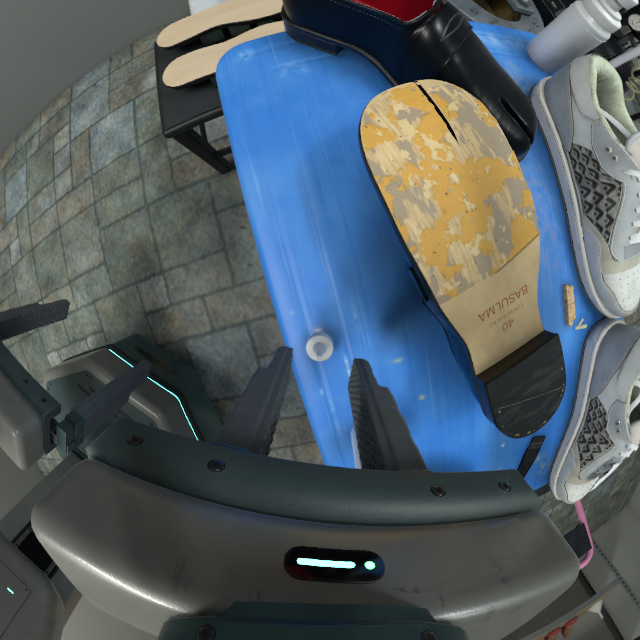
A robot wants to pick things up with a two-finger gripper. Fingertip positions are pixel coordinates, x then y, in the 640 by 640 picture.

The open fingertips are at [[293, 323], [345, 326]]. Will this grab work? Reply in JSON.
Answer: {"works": false, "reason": "misses"}

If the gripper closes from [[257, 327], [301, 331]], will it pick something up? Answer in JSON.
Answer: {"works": false, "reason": "misses"}

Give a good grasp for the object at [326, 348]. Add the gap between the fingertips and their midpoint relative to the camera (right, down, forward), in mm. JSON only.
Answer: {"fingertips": [[294, 345], [345, 348]], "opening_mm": 44, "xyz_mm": [0, 23, 250]}

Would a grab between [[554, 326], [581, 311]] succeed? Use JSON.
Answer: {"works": false, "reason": "blocked"}

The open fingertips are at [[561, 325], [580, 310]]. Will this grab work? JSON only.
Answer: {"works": false, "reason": "blocked"}

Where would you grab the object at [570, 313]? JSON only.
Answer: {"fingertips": [[557, 314], [576, 299]]}

